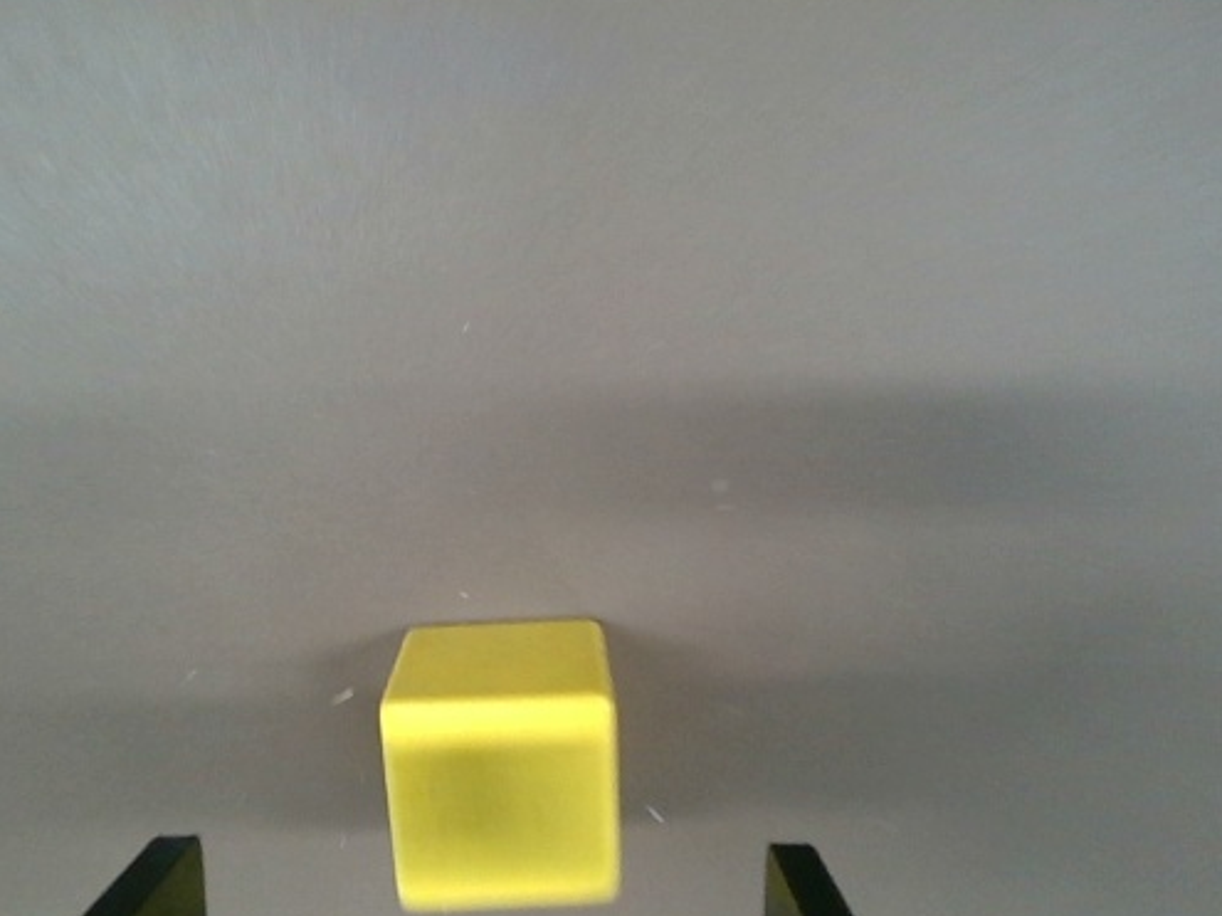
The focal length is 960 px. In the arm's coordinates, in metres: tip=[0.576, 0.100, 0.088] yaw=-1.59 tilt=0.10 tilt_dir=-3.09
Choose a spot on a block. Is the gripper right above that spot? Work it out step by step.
Block: pixel (497, 712)
Where the gripper would land: (502, 762)
Gap right in the image ~ -0.001 m
Gap up in the image ~ 0.011 m
Image right, in the arm's axes = (cos(yaw), sin(yaw)) = (cos(-1.59), sin(-1.59)) = (-0.019, -1.000)
Image up, in the arm's axes = (-sin(yaw), cos(yaw)) = (1.000, -0.019)
Move = gap right * image right + gap up * image up = -0.001 * (-0.019, -1.000) + 0.011 * (1.000, -0.019) = (0.011, 0.001) m
Target = tip + move = (0.576, 0.100) + (0.011, 0.001) = (0.587, 0.101) m
Length of the move = sqrt(0.011**2 + 0.001**2) = 0.011 m
Lined up (within 0.02 m)? 0.011 < 0.02, so yes
